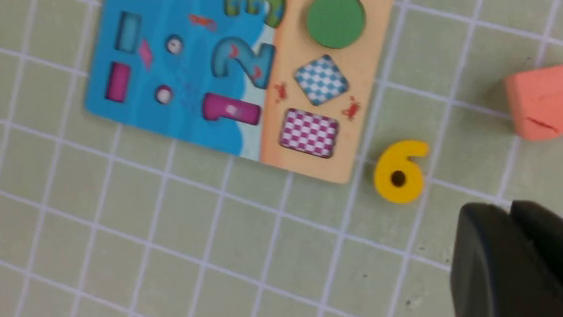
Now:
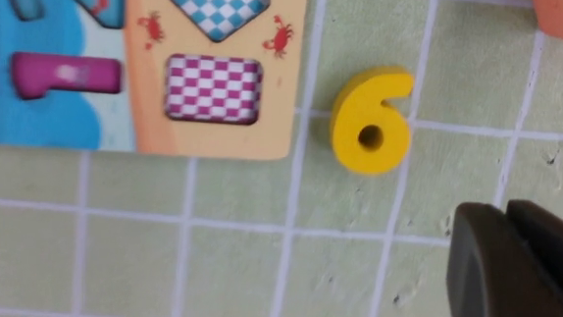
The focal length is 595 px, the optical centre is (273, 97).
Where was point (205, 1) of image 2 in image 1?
[313, 82]
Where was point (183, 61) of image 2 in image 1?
[295, 114]
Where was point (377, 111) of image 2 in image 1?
[403, 162]
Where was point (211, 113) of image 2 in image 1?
[305, 148]
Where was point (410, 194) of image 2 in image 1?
[421, 226]
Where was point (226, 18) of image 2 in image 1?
[323, 93]
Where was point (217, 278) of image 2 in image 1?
[289, 256]
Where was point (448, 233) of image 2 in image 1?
[448, 259]
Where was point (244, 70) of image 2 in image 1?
[329, 126]
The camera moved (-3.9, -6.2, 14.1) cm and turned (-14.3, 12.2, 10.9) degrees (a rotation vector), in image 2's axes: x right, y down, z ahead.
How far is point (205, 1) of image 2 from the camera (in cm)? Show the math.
In image 1: (313, 82)
Lens distortion: small
With the camera's turn undone = (313, 82) rotated by (14.3, -12.2, -10.9) degrees = (166, -67)
Disparity in y = -67 - 1 = -68 px
Pixels from centre = -67 - 97 = -164 px
Depth = (focal length · move down - pixels from centre · move ahead) / disparity = (595 · (-6.2) - (-164) · 14.1) / (-68) = (-3689 - (-2312.4)) / (-68) = -1376.6 / (-68) = 20.2 cm
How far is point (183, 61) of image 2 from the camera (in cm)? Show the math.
In image 1: (295, 114)
Lens distortion: small
With the camera's turn undone = (295, 114) rotated by (14.3, -12.2, -10.9) degrees = (155, -29)
Disparity in y = -29 - 61 = -90 px
Pixels from centre = -29 - 97 = -126 px
Depth = (focal length · move down - pixels from centre · move ahead) / disparity = (595 · (-6.2) - (-126) · 14.1) / (-90) = (-3689 - (-1776.6)) / (-90) = -1912.4 / (-90) = 21.2 cm
